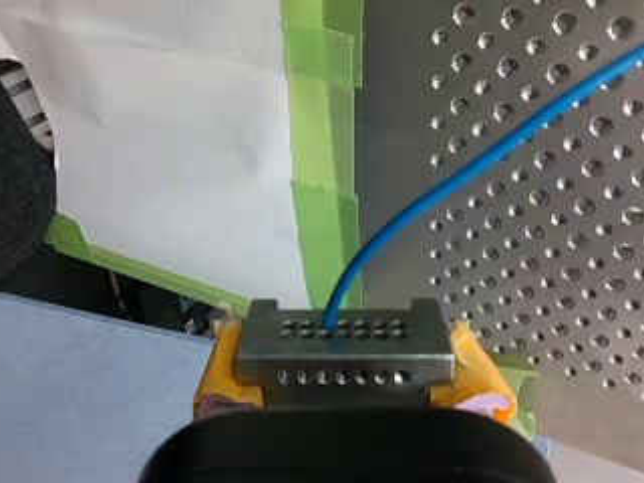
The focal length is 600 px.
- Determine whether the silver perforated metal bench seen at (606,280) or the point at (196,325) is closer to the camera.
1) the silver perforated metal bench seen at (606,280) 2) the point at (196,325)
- 1
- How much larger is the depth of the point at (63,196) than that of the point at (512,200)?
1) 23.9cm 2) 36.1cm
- 1
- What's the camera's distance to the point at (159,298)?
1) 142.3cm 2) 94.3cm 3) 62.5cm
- 2
